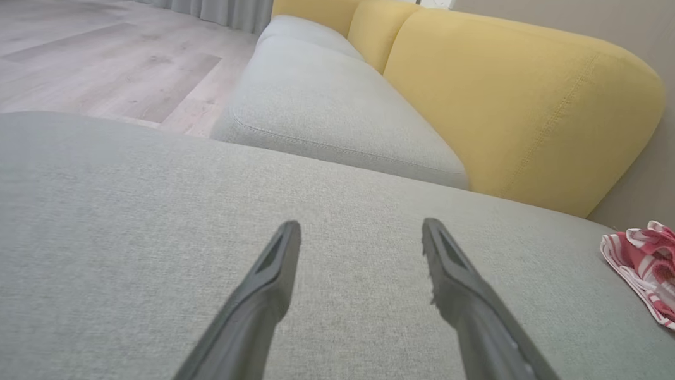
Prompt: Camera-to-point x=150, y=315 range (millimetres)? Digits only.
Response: 186

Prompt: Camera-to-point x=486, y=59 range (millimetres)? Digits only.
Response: 791

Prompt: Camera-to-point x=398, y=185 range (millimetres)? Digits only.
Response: 435

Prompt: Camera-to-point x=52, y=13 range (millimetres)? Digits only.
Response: 1974

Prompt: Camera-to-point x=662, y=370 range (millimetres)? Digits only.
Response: 251

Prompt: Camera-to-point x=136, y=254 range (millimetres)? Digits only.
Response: 219

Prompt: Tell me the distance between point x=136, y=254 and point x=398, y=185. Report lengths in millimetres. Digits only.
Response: 317

